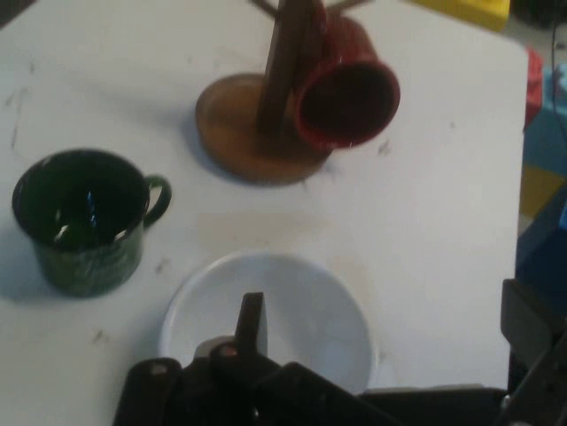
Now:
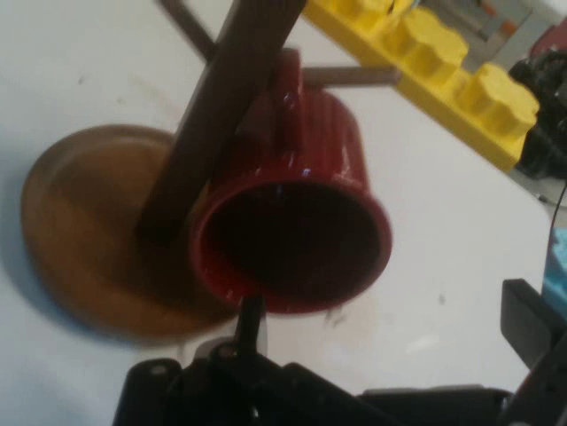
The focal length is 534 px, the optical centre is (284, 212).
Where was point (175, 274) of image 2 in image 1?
[286, 147]
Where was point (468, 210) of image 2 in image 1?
[460, 65]
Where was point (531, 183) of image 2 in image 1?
[546, 35]
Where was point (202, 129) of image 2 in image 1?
[282, 58]
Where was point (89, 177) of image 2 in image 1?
[223, 109]
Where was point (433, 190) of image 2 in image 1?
[432, 59]
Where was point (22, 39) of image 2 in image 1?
[148, 45]
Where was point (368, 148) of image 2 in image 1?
[378, 45]
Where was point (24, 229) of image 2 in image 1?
[206, 142]
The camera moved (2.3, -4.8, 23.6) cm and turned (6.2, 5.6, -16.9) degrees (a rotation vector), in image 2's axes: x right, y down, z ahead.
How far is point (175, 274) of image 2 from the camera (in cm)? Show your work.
Match in image 1: (286, 147)
Lens distortion: small
With the camera's turn undone = (286, 147) rotated by (-6.2, -5.6, 16.9) degrees = (245, 200)
Disparity in y = 200 - 274 = -74 px
Pixels from centre = 200 - 212 = -12 px
Depth = (focal length × move down - pixels from centre × move ahead) / disparity = (534 × (-4.8) - (-12) × 23.6) / (-74) = (-2563.2 - (-283.2)) / (-74) = -2280 / (-74) = 30.8 cm
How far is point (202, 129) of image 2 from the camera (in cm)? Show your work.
Match in image 1: (282, 58)
Lens distortion: small
With the camera's turn undone = (282, 58) rotated by (-6.2, -5.6, 16.9) degrees = (267, 116)
Disparity in x = 267 - 202 = 65 px
Pixels from centre = 267 - 284 = -17 px
Depth = (focal length × move right - pixels from centre × move ahead) / disparity = (534 × 2.3 - (-17) × 23.6) / 65 = (1228.2 - (-401.2)) / 65 = 1629.4 / 65 = 25.1 cm
